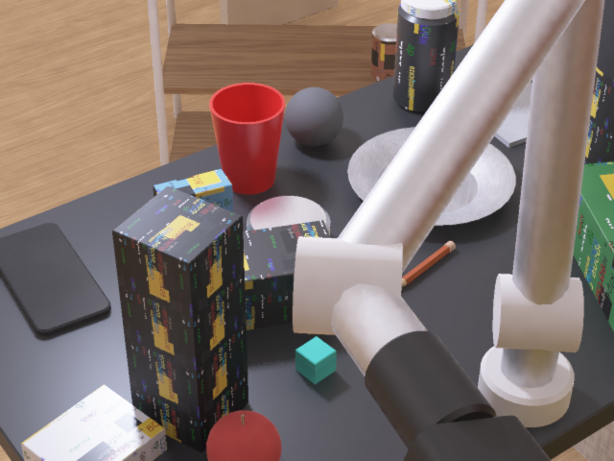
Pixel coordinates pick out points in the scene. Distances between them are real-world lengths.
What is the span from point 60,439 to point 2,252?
28.7 centimetres

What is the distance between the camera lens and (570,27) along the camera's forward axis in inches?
36.03

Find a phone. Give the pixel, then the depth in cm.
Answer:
(50,279), 120.9 cm

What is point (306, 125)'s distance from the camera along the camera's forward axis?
1365mm

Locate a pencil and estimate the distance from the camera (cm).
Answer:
[428,263], 123.3 cm

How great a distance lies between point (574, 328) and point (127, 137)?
2035mm

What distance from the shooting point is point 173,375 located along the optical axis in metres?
1.01

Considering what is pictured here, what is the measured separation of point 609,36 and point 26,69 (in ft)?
7.22

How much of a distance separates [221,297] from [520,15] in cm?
31.9

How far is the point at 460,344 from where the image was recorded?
1.15 m

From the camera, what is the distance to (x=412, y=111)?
1.47m

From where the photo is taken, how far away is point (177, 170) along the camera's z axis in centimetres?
136.9

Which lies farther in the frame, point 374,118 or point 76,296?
point 374,118

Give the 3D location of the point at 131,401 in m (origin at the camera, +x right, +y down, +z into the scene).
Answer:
(-0.155, 0.152, 1.094)

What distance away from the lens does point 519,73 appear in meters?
0.85

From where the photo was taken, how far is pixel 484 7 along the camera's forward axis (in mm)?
2475

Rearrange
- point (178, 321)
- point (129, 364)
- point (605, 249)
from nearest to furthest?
point (178, 321) → point (129, 364) → point (605, 249)

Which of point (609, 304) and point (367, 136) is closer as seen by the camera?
point (609, 304)

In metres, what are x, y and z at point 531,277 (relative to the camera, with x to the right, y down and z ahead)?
(0.183, 0.038, 1.003)
